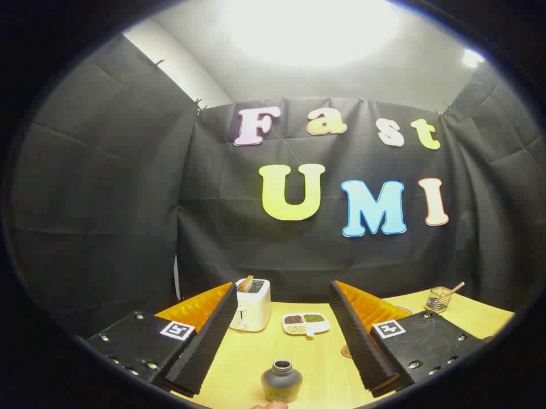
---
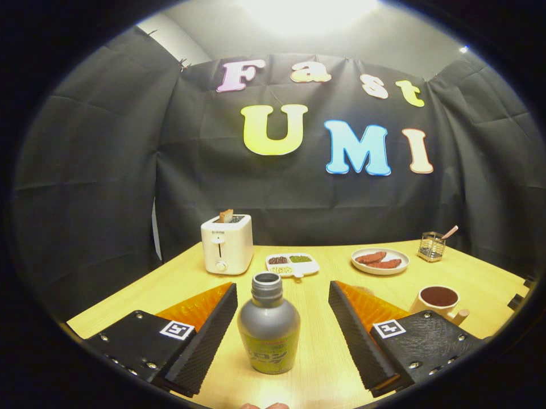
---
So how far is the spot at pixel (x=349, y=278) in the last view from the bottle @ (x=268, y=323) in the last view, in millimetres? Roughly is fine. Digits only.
367

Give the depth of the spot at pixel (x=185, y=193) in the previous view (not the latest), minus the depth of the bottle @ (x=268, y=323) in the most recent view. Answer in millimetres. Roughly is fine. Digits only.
791

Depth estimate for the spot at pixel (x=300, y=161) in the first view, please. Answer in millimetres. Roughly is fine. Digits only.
868

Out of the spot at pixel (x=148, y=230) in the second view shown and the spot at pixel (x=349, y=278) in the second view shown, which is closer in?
spot at pixel (x=349, y=278) in the second view shown

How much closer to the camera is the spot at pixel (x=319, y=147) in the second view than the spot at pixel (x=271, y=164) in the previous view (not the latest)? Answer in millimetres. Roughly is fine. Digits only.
133

